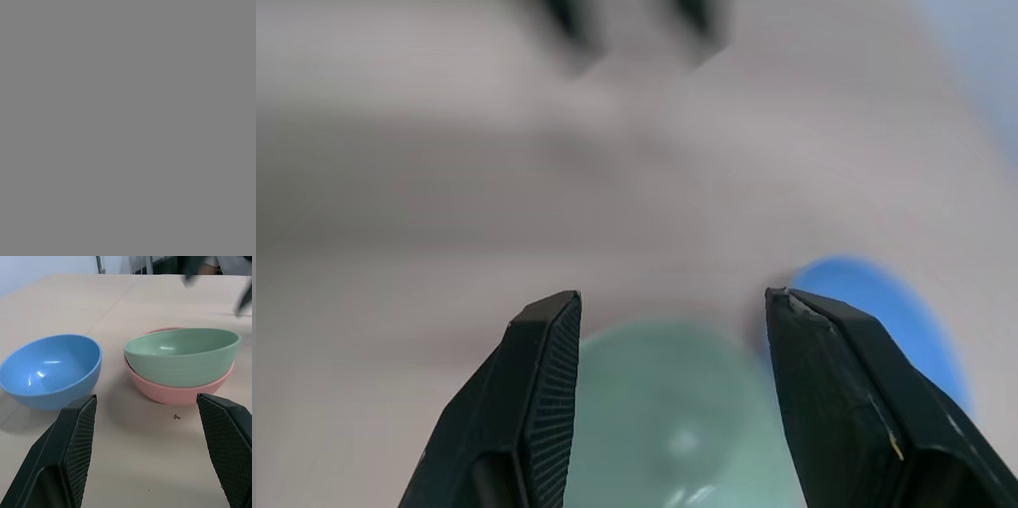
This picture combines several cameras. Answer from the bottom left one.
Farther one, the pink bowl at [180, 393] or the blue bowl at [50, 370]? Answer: blue bowl
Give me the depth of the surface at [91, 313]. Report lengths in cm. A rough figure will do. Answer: 52
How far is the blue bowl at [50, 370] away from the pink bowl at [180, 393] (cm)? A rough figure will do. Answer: 21
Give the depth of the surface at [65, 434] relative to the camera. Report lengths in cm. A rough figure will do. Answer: 7
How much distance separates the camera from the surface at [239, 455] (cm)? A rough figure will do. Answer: 6
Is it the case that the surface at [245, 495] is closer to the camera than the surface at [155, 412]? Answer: yes
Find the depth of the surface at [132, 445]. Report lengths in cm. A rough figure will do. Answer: 23
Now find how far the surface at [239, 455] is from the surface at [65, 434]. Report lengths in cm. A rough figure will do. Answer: 6
